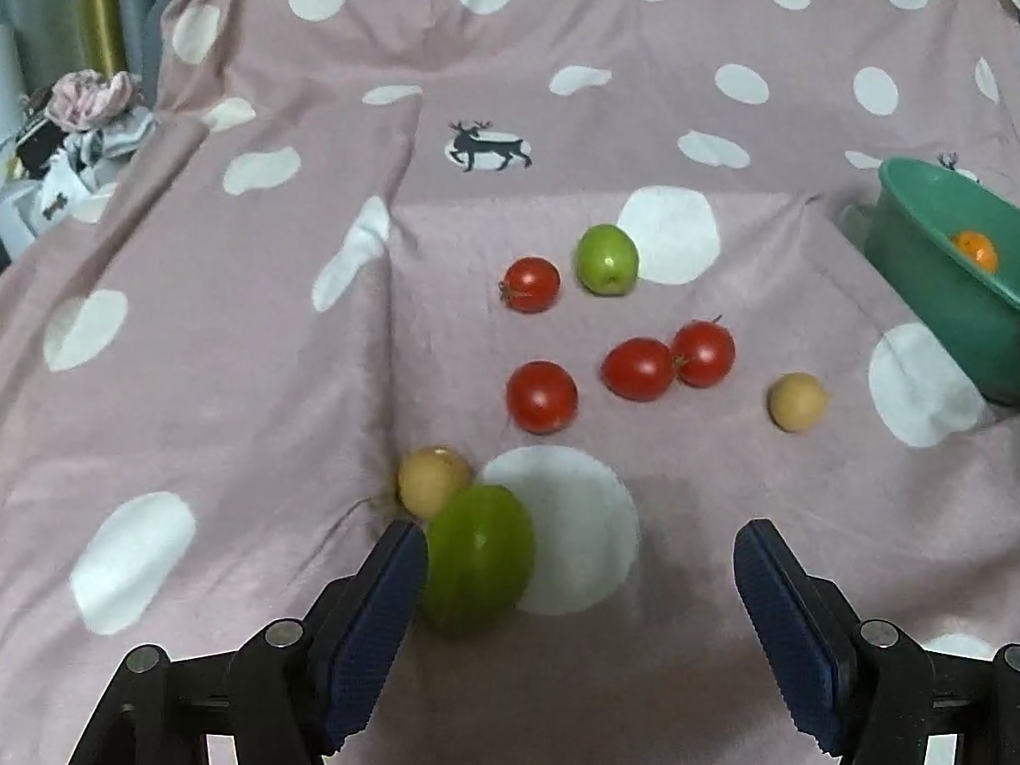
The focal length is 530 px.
(1) From the camera's view, does putting your hand on the left side of the tan fruit at (435, 477) and pushing move the tan fruit at (435, 477) toward the smaller green fruit at (608, 258)?
Solution: Yes.
(2) Trimming a strip off just one side edge, which side, right or left, would you crop to cut out the smaller green fruit at (608, 258) but keep the tan fruit at (435, 477)?
Solution: Right.
(3) Would the tan fruit at (435, 477) need a longer hook than the smaller green fruit at (608, 258) to pull it in to the camera?
Solution: No.
(4) Turn the image a quarter turn counterclockwise. Which of the smaller green fruit at (608, 258) or the tan fruit at (435, 477) would then be further left?
Solution: The smaller green fruit.
